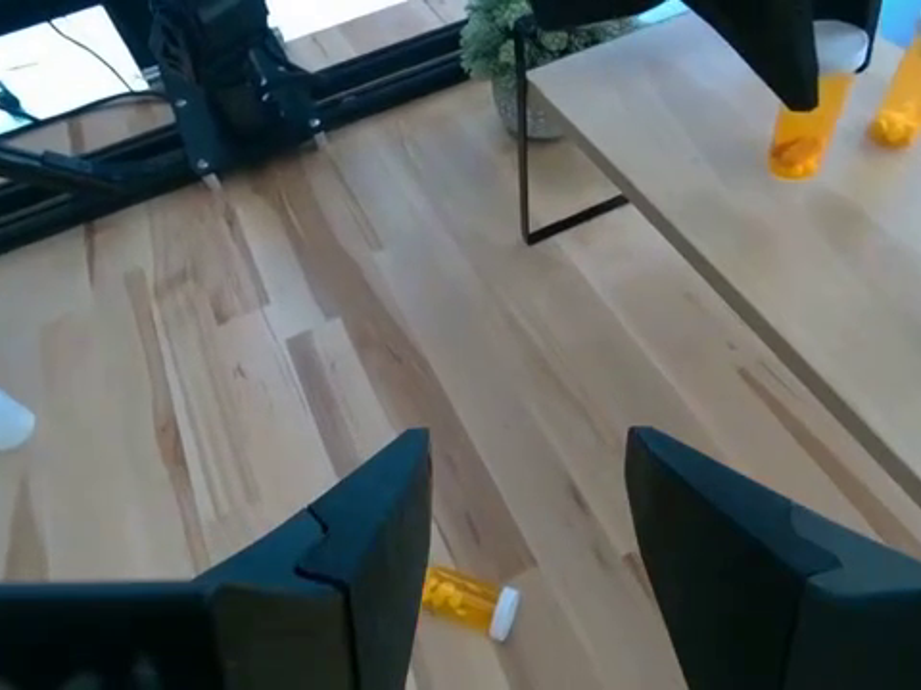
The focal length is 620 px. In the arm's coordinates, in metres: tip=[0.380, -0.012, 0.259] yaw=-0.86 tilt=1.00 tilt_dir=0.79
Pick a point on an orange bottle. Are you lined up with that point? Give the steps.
Orange bottle: pixel (795, 127)
Where the gripper would land if it went straight down: (560, 681)
Offset right in the image ~ 0.121 m
Offset up in the image ~ 0.191 m
Image right, in the arm's axes = (cos(yaw), sin(yaw)) = (cos(-0.86), sin(-0.86)) = (0.652, -0.758)
Image up, in the arm's axes = (-sin(yaw), cos(yaw)) = (0.758, 0.652)
Move = offset right * image right + offset up * image up = 0.121 * (0.652, -0.758) + 0.191 * (0.758, 0.652) = (0.224, 0.033) m
Goal = tip + move = (0.380, -0.012) + (0.224, 0.033) = (0.604, 0.021) m
Distance to move = sqrt(0.224**2 + 0.033**2) = 0.226 m
Lined up (within 0.02 m)? 0.226 >= 0.02, so no
